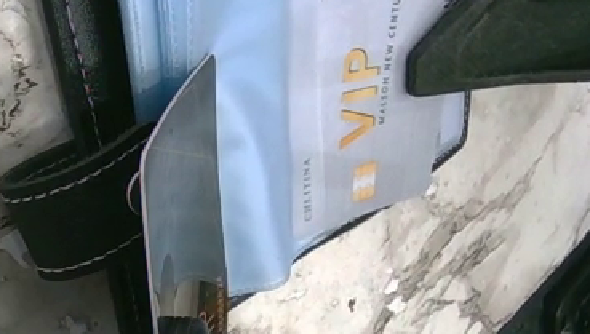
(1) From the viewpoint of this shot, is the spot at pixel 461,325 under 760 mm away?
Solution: yes
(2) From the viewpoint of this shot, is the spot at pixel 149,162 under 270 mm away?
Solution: yes
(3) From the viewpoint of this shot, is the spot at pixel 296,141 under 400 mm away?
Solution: yes
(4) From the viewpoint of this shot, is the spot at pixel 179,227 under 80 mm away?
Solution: no
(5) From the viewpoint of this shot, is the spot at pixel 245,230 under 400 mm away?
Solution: yes
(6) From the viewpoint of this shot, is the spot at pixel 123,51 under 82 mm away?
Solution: no
